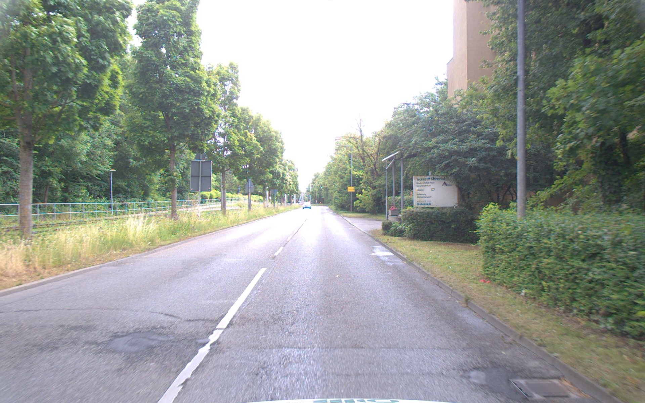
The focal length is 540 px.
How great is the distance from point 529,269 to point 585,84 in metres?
3.09

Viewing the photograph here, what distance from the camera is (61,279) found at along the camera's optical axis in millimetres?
10249

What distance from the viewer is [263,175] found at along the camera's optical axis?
5060 cm

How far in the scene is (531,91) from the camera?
937cm

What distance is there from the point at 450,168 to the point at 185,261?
989 cm

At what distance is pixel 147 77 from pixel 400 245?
44.2 feet

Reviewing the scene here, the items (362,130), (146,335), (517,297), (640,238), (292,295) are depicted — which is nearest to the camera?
(640,238)

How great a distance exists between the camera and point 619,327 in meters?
5.85

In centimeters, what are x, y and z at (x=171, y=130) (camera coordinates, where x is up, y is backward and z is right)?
(296, -2470, -713)

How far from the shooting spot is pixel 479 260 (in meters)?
13.6

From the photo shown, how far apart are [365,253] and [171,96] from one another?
12.0 metres

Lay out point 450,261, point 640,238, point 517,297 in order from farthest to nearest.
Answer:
point 450,261 > point 517,297 > point 640,238

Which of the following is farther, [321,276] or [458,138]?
[458,138]

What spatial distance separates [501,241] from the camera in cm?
996

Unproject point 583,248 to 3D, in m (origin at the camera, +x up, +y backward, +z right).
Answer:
(-0.58, -6.63, 3.13)

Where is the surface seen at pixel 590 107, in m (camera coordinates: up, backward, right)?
(0.98, -6.18, 2.99)

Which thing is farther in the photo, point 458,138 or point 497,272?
point 458,138

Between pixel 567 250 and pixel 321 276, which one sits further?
pixel 321 276

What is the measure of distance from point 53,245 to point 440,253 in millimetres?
9906

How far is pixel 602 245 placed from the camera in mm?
6238

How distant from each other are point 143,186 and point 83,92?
4857cm

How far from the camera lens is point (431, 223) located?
66.4ft

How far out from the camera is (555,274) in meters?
7.47
